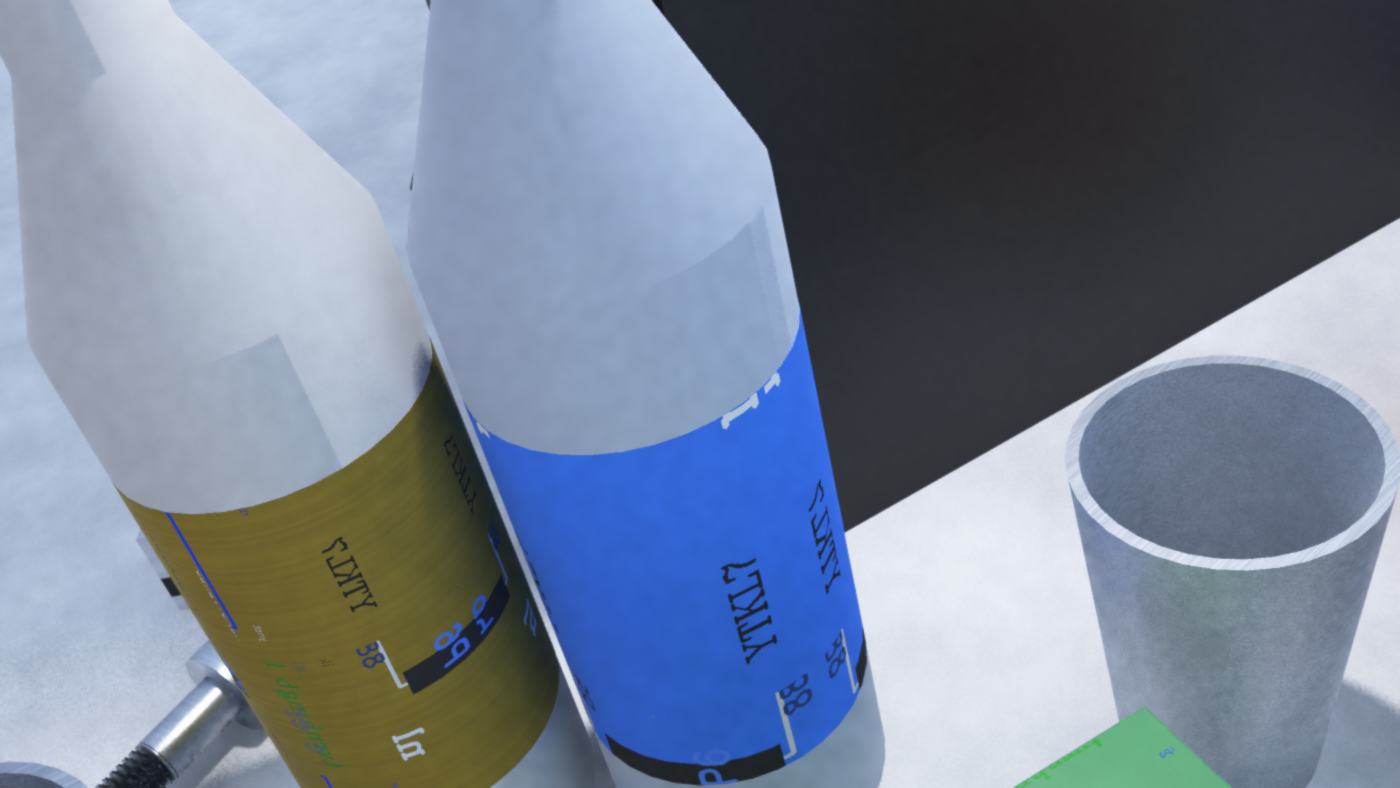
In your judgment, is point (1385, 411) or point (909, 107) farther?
point (1385, 411)

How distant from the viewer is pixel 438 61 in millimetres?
266

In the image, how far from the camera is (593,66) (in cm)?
26.0

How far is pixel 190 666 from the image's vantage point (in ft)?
1.483

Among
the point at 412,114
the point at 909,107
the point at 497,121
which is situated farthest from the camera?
the point at 412,114

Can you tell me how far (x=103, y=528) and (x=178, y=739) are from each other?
149 mm

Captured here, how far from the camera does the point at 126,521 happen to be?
1.819 ft

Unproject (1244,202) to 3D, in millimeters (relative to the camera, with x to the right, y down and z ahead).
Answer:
(182, -64, 491)

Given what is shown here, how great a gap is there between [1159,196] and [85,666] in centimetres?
38.9

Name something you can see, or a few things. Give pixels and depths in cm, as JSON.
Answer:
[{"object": "cup", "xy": [1232, 497], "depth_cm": 36.7}]

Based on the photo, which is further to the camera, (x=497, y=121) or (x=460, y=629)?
(x=460, y=629)

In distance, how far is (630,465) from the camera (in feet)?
0.962

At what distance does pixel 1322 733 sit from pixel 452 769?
0.697 ft

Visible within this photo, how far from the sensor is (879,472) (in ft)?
1.532

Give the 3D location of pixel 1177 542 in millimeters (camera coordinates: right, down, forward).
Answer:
(123, 38, 377)

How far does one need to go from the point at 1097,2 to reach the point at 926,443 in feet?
0.473

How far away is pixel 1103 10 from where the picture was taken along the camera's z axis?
1.374 feet

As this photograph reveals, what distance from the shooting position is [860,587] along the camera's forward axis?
0.453 metres
